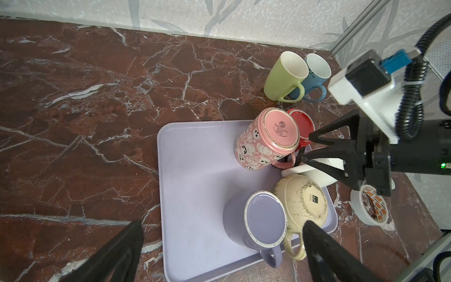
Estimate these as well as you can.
How far in front of the tool tip does the green mug seen at (289,72) sit along the gripper's axis, ignoring sideways offset? Answer: 340 mm
How far in front of the tool tip does the pink mug seen at (268,140) sit along the gripper's axis, ignoring sideways offset? Answer: 171 mm
Across and up/down, how far is the green mug seen at (289,72) from where the TCP is pointing? Answer: 158 mm to the right, 53 mm up
Horizontal alignment with the pink mug seen at (268,140) requires moving which way, left or right? Answer: right
